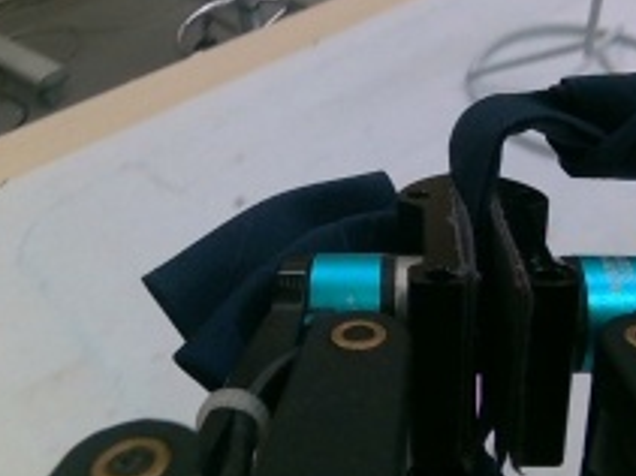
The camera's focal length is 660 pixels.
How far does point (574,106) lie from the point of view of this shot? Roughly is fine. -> Approximately 11 cm.
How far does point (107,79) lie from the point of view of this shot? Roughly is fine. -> Approximately 158 cm.
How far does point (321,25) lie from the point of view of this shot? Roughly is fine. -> Approximately 47 cm.
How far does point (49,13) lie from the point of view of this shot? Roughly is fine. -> Approximately 182 cm.
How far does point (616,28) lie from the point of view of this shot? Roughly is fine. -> Approximately 40 cm.
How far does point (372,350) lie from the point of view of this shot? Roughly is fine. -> Approximately 7 cm.
